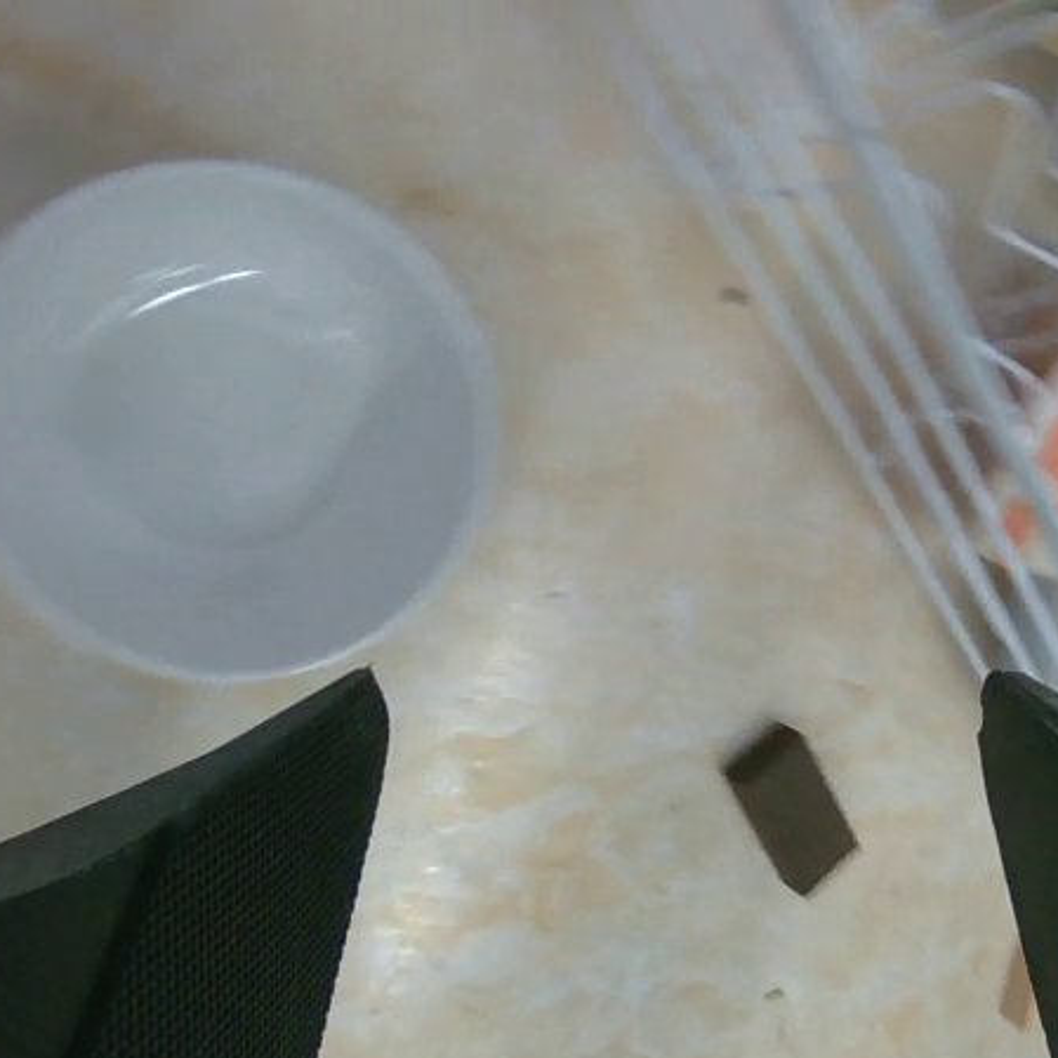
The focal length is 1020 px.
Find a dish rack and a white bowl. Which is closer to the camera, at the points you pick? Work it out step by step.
Dish rack: pixel (877, 130), depth ≈ 35.6 cm
White bowl: pixel (220, 413), depth ≈ 26.0 cm
Depths: 26.0 < 35.6
Closer: white bowl
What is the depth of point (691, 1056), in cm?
37.9
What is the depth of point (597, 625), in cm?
32.9
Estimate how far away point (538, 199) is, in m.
0.30
